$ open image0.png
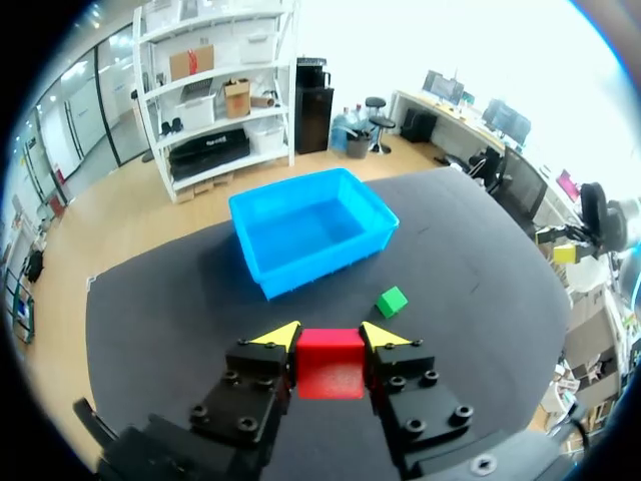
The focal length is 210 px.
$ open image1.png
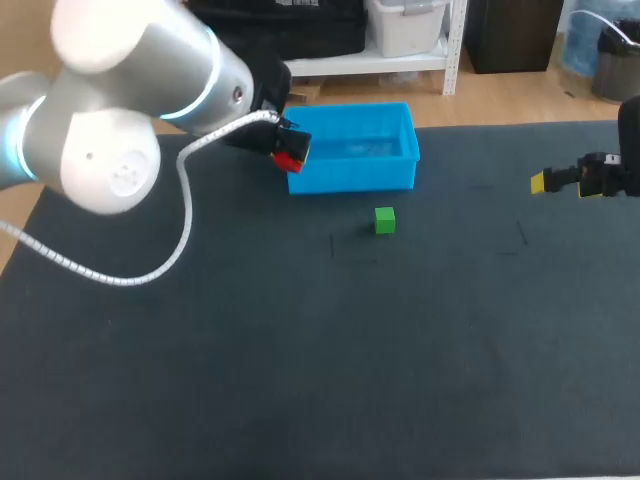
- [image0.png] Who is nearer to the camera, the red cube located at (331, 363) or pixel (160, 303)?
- The red cube located at (331, 363).
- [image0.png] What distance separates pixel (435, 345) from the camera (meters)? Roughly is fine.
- 0.26 meters.
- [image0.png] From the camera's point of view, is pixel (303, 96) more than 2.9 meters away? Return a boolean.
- False
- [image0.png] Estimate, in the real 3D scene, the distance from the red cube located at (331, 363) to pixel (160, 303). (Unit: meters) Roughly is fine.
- 0.33 meters.
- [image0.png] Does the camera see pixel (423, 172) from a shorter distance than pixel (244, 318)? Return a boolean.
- False
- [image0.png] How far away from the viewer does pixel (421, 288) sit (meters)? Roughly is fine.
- 0.32 meters.
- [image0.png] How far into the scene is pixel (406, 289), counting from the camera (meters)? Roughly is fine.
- 0.32 meters.
